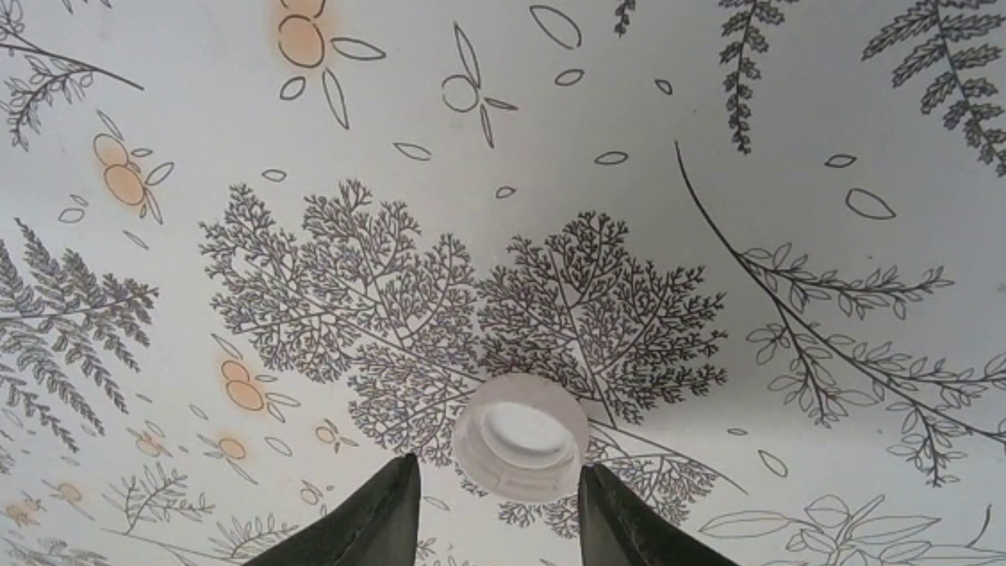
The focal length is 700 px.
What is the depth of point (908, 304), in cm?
12.4
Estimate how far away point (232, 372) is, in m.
0.186
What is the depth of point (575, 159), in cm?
12.7
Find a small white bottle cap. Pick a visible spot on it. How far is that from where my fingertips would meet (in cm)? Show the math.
Where the fingertips would meet: pixel (496, 475), depth ≈ 14.9 cm
Small white bottle cap: pixel (519, 431), depth ≈ 16.3 cm
Forward = object depth − fingertip depth = 16.3 − 14.9 = 1.4 cm
Right of the fingertips ≈ 0.5 cm
Down from the fingertips ≈ -0.8 cm
Straight-line distance = √(forward² + right² + down²) = √(1.4² + 0.5² + (-0.8)²) = 1.7 cm
